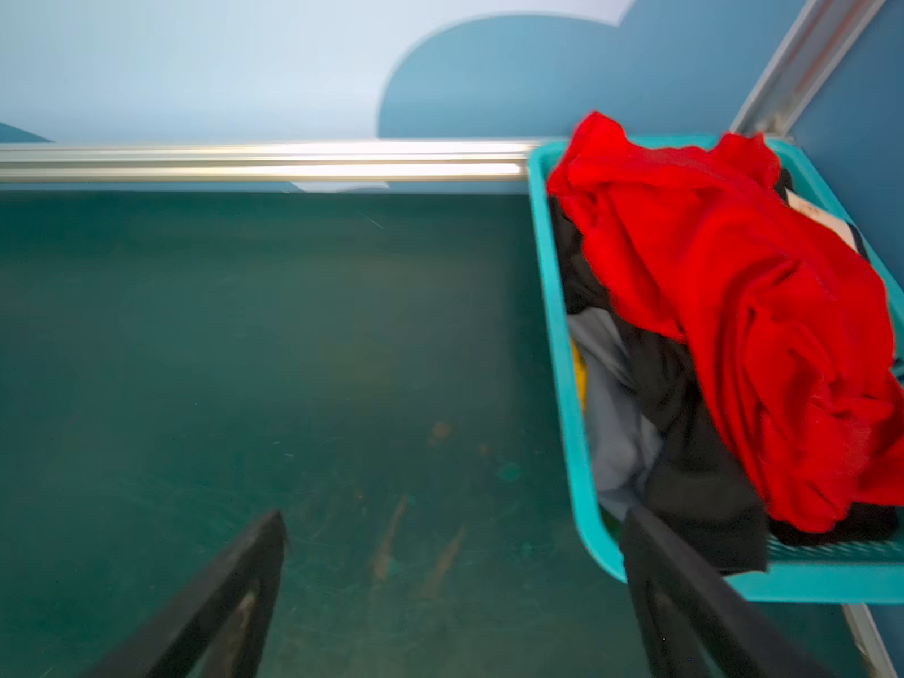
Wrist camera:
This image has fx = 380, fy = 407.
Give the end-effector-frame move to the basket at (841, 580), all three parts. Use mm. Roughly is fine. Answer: right by 210, then down by 119, then forward by 57
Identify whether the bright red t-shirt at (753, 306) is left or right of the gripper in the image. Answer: right
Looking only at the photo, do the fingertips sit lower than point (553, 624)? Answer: no
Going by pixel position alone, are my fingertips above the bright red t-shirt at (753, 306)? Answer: no
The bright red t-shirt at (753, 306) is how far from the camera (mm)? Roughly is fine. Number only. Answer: 237
